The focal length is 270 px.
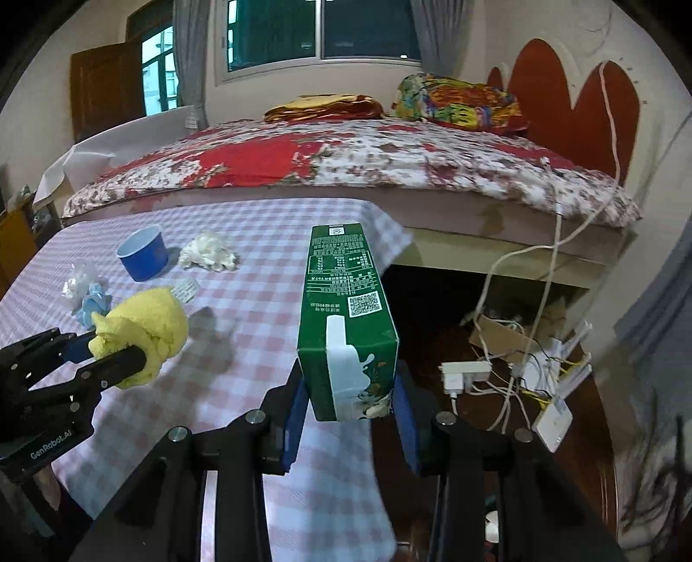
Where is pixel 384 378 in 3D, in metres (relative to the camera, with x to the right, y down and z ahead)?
(0.014, 0.032, 0.103)

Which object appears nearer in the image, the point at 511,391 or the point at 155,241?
the point at 155,241

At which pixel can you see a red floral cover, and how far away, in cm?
[346,159], 44.1 cm

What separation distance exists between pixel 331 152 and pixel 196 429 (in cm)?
47.8

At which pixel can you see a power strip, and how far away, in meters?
(465, 371), 0.617 meters

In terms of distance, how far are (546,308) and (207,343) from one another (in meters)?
0.875

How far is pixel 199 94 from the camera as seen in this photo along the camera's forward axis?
1429 mm

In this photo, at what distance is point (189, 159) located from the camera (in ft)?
1.653

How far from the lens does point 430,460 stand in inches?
2.46

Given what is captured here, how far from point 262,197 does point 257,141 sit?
0.687ft

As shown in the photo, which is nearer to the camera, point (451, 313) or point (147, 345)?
point (147, 345)

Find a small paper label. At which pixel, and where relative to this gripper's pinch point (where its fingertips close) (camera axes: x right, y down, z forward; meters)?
(184, 289), offset (-0.200, -0.047, 0.146)

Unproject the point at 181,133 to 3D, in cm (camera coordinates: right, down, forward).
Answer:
(-115.8, -113.6, 129.5)

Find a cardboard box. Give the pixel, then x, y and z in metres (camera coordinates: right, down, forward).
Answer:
[497,333], at (0.414, 0.098, 0.659)

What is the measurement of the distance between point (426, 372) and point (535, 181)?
54.2cm

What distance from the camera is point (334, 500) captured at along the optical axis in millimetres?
146

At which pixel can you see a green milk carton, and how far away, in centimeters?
(346, 311), 11.0 centimeters

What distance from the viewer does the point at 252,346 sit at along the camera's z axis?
0.215m

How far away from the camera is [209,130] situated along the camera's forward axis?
1.206 meters

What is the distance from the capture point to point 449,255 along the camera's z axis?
21.68 inches

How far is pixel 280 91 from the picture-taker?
1.534 metres

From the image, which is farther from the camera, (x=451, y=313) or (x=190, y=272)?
(x=451, y=313)
